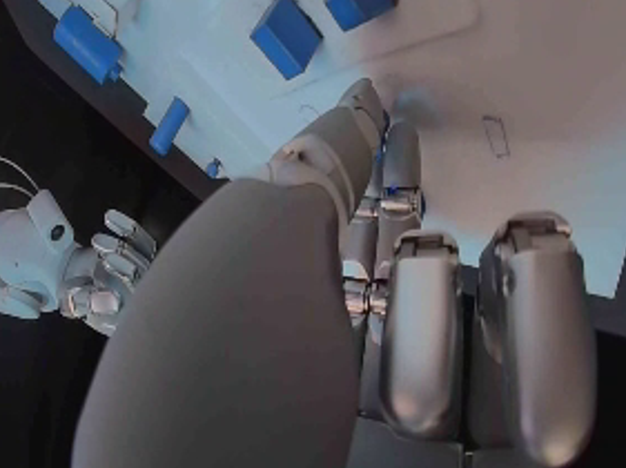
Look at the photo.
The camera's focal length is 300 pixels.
Q1. Horizontal direction for moving the blue block seen at [286, 34] to the blue cylinder? (left/right)
A1. left

Q2. Would the blue block seen at [286, 34] be narrow enough to fit between fingers spread 1.3 inches apart?
A2. yes

Q3. does moving the blue block seen at [286, 34] to the blue cylinder mean bringing it closer to the camera or farther from the camera?
A3. farther

